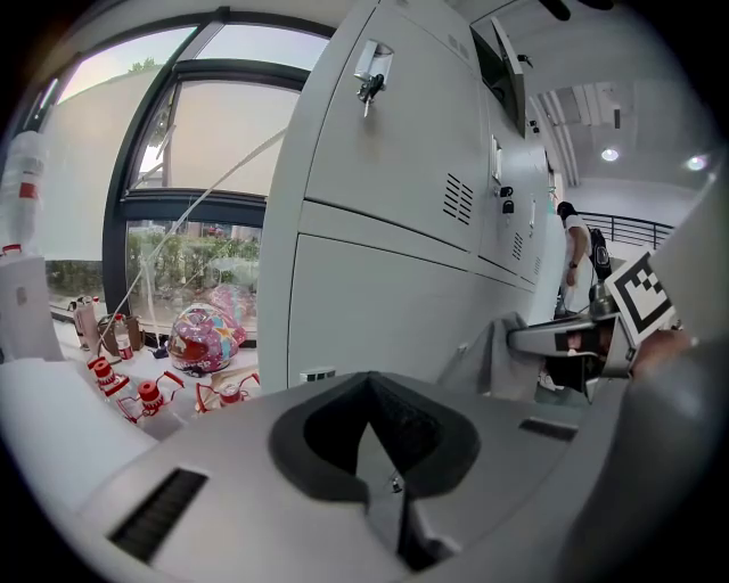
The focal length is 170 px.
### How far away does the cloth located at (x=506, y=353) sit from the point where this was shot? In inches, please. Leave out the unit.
7.0

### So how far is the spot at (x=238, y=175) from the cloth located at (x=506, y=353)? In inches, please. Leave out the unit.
41.8

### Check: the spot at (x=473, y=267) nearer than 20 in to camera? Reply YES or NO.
YES.

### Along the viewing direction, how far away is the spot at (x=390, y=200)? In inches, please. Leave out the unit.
6.9

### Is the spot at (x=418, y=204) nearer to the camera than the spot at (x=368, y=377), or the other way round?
spot at (x=368, y=377)

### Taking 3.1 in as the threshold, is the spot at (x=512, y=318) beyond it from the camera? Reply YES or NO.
YES.

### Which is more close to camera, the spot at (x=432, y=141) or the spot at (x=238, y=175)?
spot at (x=432, y=141)

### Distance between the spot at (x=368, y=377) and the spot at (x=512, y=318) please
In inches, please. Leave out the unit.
7.8

